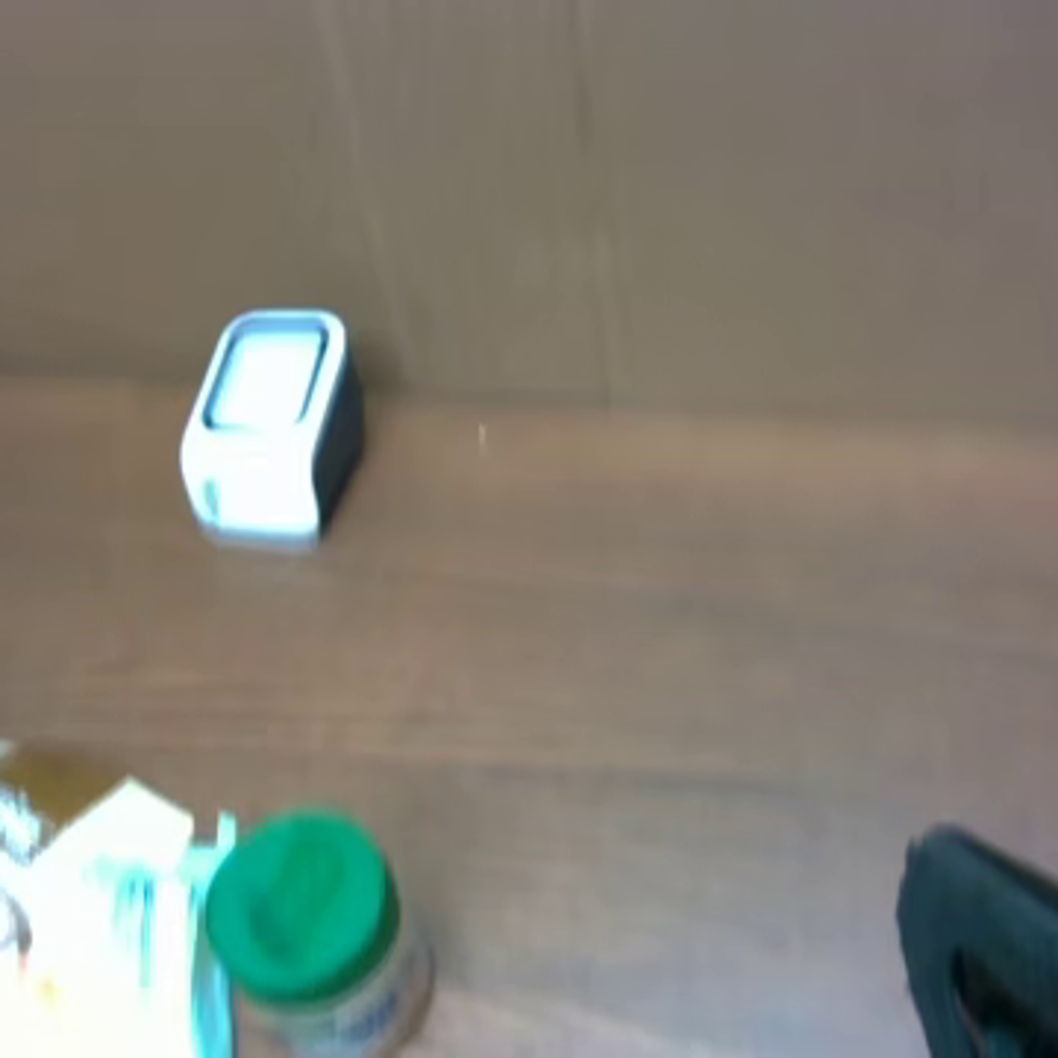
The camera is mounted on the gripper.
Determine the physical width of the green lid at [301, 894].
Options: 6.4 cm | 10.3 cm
6.4 cm
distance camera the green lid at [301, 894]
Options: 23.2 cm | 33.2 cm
33.2 cm
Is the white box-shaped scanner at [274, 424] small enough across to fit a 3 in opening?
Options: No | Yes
No
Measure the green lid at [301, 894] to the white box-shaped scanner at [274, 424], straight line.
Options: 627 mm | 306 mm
306 mm
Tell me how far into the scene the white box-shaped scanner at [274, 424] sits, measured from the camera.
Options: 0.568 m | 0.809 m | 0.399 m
0.568 m
